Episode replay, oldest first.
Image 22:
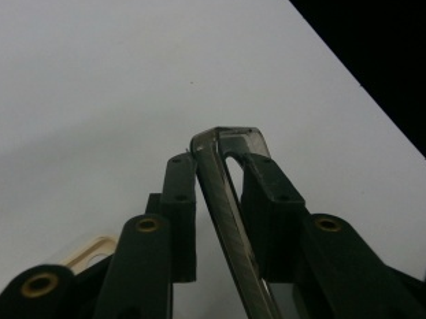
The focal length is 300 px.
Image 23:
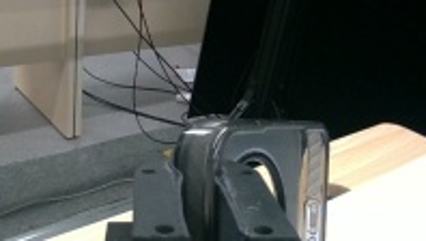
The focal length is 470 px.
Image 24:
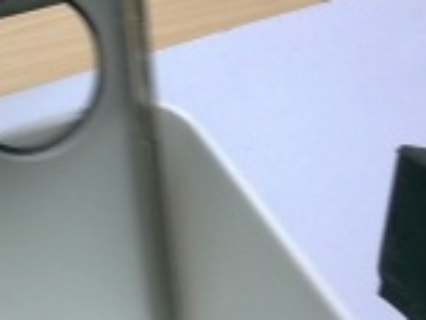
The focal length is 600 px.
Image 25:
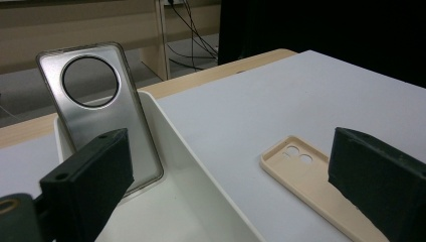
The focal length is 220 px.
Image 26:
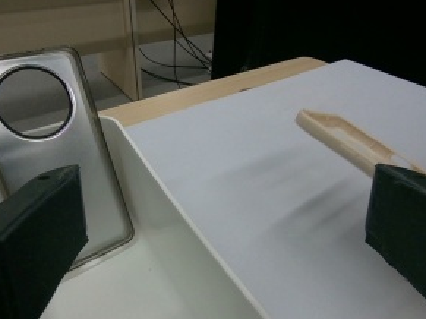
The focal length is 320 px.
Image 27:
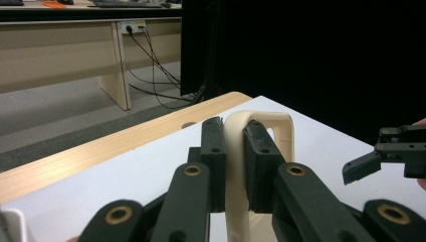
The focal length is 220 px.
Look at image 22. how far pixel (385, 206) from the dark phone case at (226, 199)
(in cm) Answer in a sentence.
They're about 30.0 centimeters apart.

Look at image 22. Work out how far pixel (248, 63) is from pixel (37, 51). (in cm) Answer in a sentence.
I'd say 20.8 centimeters.

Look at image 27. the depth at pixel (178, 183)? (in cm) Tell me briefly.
Looks like 6.3 centimeters.

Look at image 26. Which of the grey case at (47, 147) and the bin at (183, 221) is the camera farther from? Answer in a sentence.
The grey case lies farther out.

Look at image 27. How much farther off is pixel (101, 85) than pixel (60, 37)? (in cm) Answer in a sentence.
It's 76.3 centimeters deeper.

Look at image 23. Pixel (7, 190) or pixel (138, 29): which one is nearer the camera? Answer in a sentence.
That would be pixel (7, 190).

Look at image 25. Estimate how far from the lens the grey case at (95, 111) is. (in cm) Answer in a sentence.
The grey case at (95, 111) sits about 22.4 centimeters away.

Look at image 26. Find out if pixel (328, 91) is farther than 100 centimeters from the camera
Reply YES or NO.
NO.

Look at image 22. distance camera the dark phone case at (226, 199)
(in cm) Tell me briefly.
About 9.5 centimeters.

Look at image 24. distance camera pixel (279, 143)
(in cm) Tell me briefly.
Estimated at 36.1 centimeters.

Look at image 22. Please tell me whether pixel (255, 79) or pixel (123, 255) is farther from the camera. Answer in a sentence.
Pixel (255, 79) is deeper.

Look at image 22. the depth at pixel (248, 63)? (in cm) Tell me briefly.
Somewhere near 32.9 centimeters.

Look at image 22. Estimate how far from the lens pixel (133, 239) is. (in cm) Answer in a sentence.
It's roughly 6.5 centimeters from the lens.

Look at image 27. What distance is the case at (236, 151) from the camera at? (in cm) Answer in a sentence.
The depth is 9.5 centimeters.

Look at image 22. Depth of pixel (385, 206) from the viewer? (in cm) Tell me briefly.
Estimated at 33.1 centimeters.

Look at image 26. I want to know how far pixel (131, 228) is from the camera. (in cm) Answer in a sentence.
It's about 27.1 centimeters away.

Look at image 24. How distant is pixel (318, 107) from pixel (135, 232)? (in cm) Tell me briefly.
roughly 20.1 centimeters

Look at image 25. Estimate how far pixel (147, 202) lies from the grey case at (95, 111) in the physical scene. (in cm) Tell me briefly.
About 11.3 centimeters, straight-line.

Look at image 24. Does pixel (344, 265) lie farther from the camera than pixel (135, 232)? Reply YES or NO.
YES.

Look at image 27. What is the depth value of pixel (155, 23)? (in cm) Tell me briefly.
Roughly 154.3 centimeters.

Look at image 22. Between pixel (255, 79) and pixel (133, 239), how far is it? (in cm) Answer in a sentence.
I get 28.7 centimeters.

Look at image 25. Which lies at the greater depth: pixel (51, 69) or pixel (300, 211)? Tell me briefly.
Probably pixel (300, 211).

